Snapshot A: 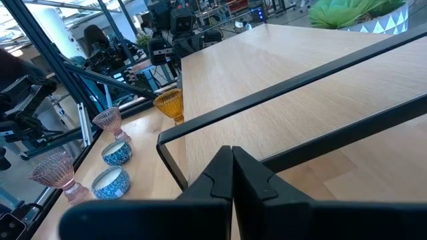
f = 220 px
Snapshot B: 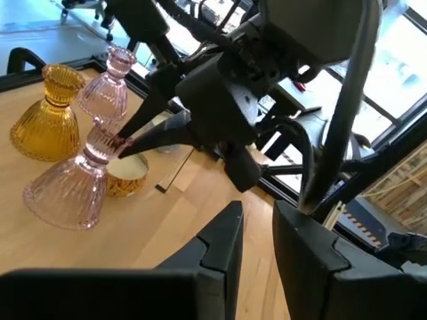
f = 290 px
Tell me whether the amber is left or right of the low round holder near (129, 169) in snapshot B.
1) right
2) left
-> 2
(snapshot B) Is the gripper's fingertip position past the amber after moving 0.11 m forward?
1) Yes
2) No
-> 2
